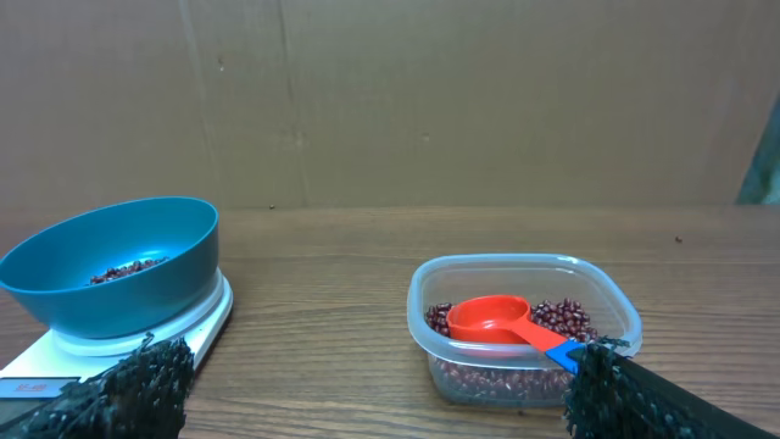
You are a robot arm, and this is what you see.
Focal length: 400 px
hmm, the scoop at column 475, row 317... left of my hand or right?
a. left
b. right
b.
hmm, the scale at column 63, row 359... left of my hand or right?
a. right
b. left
b.
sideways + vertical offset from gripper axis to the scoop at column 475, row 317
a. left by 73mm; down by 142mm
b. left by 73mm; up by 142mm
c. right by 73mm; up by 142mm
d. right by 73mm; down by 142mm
d.
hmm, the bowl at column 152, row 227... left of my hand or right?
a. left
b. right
a.
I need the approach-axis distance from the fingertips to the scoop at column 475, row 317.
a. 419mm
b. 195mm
b.
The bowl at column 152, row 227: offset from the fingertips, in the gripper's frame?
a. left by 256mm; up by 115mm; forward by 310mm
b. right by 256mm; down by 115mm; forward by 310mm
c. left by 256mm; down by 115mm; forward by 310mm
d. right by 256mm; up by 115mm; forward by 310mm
c.
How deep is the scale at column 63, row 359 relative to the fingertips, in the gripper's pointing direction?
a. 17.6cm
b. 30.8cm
a.
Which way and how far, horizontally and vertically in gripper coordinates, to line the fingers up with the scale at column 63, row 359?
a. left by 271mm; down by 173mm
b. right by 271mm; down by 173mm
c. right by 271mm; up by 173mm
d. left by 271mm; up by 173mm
a.
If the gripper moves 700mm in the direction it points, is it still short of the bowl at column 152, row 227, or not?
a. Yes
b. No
b.
